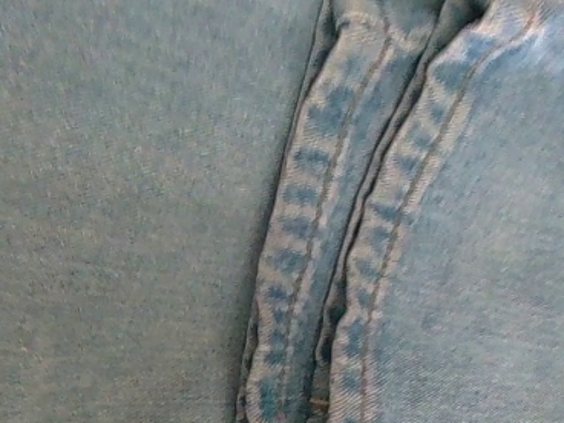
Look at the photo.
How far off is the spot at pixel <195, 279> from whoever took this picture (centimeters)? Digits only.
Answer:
17.4
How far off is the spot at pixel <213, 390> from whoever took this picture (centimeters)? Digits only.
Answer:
17.4
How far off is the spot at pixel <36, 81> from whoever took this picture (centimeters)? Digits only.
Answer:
15.9
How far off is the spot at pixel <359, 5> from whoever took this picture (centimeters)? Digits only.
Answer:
17.9
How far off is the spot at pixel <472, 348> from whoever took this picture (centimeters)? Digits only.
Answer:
20.6
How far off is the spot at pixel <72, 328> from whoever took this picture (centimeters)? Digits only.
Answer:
16.1
